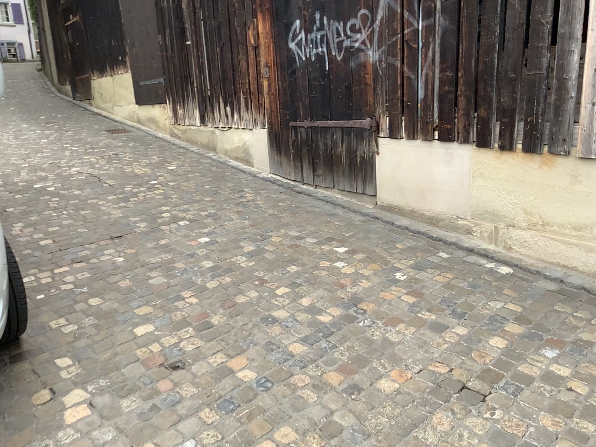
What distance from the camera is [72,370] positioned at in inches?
94.1

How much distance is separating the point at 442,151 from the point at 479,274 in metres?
1.03

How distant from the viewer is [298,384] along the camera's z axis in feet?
7.40

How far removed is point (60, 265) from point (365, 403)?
98.1 inches

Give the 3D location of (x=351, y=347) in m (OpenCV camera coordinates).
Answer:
(0.30, 0.63, 2.53)

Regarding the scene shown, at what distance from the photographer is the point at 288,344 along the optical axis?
2.56m

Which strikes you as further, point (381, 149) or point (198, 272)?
point (381, 149)

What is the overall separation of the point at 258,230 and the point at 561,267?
7.45 feet

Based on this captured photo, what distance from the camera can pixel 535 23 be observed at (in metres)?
3.01

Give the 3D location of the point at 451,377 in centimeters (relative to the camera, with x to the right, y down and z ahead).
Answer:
(73, 70, 227)

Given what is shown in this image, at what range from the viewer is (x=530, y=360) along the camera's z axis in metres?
2.36

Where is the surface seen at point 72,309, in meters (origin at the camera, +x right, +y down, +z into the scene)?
(-1.32, 0.51, 2.95)

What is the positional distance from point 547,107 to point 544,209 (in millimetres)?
658

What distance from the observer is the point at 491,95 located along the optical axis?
3365 mm

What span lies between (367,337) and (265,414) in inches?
30.0

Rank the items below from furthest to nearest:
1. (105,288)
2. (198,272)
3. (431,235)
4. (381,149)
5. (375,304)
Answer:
(381,149)
(431,235)
(198,272)
(105,288)
(375,304)

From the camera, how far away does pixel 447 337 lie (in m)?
2.57

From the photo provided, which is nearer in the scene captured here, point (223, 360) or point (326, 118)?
point (223, 360)

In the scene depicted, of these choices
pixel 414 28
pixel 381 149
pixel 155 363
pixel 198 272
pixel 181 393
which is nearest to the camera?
pixel 181 393

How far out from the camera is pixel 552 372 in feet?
7.46

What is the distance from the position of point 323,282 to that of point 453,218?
1277mm

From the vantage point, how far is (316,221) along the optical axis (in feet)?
14.4
